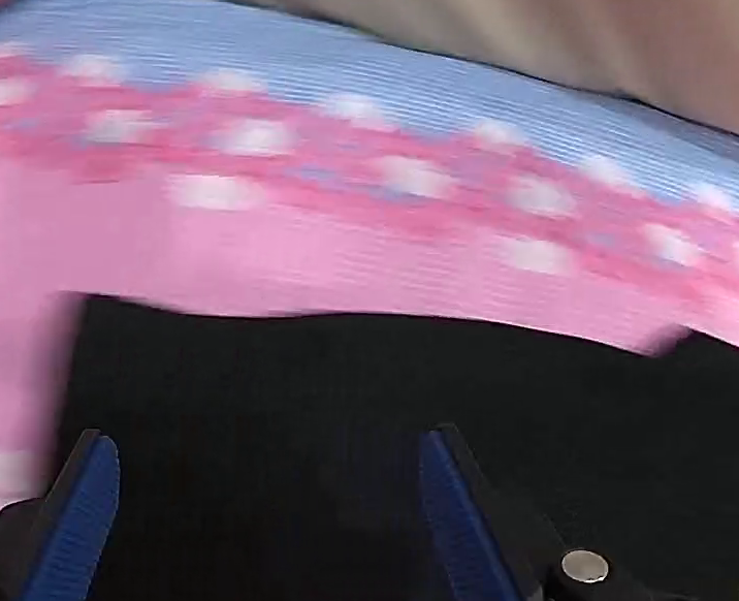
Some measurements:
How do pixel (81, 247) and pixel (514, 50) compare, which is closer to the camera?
Pixel (81, 247).

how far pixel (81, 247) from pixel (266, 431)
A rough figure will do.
16 cm.

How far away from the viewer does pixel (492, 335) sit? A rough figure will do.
30 cm.

